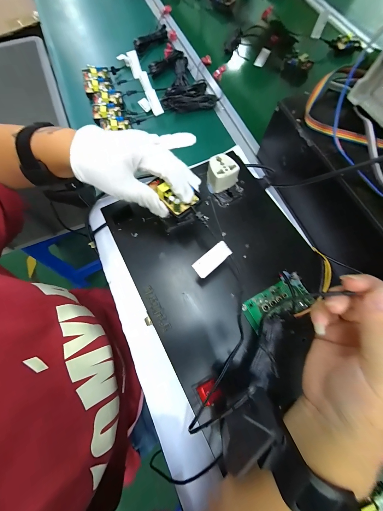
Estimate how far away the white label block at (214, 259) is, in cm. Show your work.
Edges: (196, 273), (228, 246)
Physical span ≈ 4.7 cm
Span in the image = √((228 - 196)² + (273 - 246)²) = 42 px
Focal length ≈ 210 px
Depth = focal length · physical span / span in the image = 210 · 4.7 / 42 = 23.5 cm
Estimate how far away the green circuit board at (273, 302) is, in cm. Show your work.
Edges: (247, 320), (303, 284)
Physical span ≈ 7.8 cm
Span in the image = √((303 - 247)² + (320 - 284)²) = 67 px
Depth = focal length · physical span / span in the image = 210 · 7.8 / 67 = 24.4 cm
